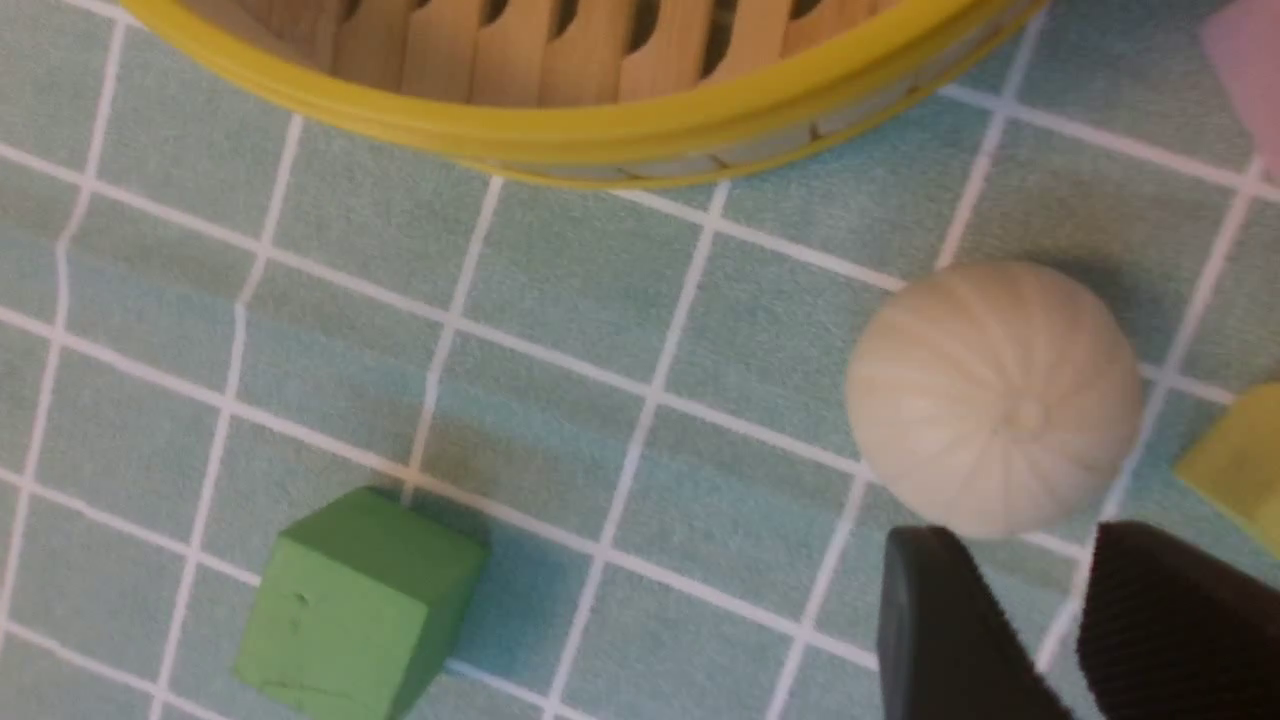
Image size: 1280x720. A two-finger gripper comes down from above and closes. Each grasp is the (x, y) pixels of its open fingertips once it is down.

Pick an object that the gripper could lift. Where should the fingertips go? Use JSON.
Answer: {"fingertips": [[848, 517], [1115, 242]]}

